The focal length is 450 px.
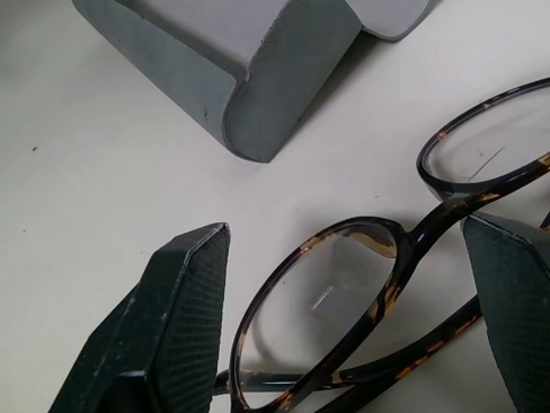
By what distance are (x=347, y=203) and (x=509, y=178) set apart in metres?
0.050

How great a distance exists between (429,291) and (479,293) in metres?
0.015

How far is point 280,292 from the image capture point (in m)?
0.128

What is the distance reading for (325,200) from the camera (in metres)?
0.137

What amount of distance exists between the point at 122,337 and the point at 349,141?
0.101 metres

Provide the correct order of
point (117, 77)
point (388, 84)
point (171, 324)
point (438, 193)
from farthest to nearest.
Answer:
1. point (117, 77)
2. point (388, 84)
3. point (438, 193)
4. point (171, 324)

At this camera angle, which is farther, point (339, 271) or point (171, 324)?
point (339, 271)

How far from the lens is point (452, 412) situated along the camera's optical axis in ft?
0.307

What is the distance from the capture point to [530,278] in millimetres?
70

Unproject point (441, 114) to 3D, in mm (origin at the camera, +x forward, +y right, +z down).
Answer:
(136, 52, -29)

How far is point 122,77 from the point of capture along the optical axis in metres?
0.217

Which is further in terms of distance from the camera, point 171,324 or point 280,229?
point 280,229

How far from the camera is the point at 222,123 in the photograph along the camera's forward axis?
13.4 centimetres

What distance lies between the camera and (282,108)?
14.5 centimetres

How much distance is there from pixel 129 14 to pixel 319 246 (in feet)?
0.395

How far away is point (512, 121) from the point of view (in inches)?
4.91

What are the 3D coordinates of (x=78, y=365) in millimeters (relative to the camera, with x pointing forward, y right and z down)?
(62, -27, 22)
